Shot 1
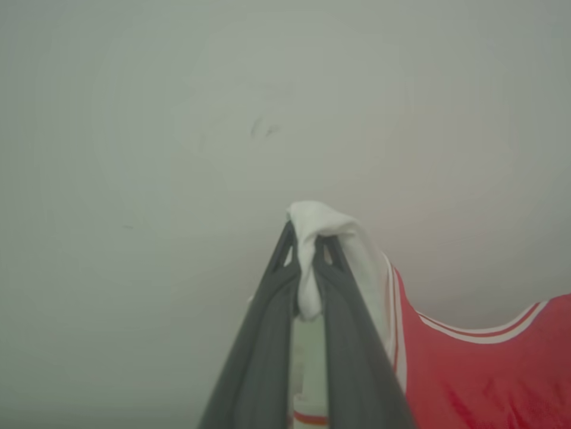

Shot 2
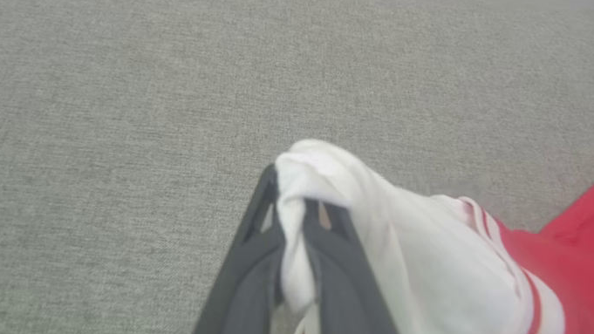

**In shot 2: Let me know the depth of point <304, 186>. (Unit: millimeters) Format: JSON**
{"answer_mm": 84}

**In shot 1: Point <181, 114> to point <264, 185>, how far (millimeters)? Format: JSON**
{"answer_mm": 85}

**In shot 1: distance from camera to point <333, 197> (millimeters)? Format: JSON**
{"answer_mm": 264}

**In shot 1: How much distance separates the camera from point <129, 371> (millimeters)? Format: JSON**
{"answer_mm": 343}

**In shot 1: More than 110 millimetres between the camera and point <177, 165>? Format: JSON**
{"answer": true}

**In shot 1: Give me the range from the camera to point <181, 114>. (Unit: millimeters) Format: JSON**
{"answer_mm": 237}

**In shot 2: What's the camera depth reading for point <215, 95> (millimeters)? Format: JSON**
{"answer_mm": 244}

